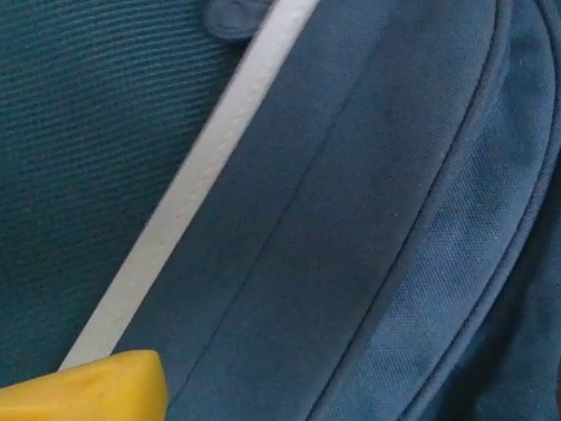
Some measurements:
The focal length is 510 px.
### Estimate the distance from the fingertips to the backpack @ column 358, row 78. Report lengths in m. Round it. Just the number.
0.07

